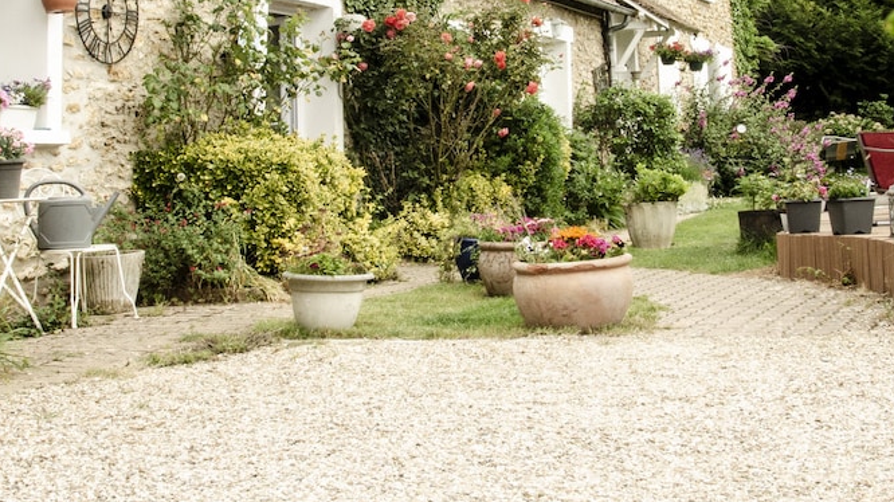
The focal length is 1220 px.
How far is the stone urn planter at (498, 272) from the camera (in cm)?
810.2
